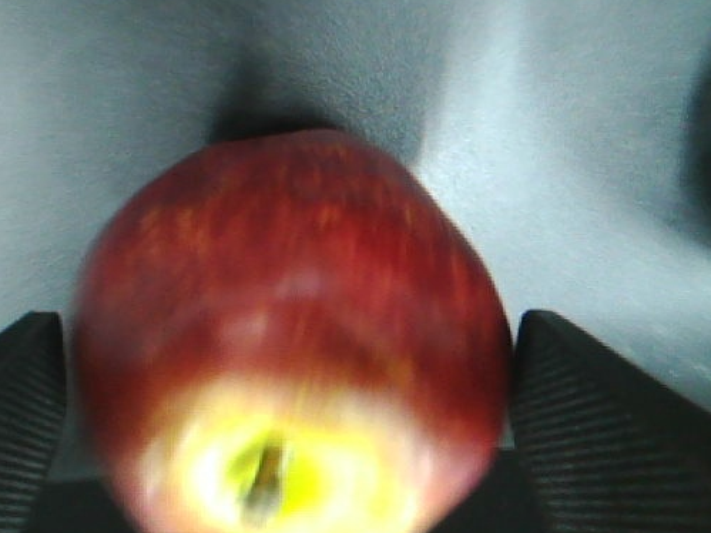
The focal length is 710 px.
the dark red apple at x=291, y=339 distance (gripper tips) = 1.0 in
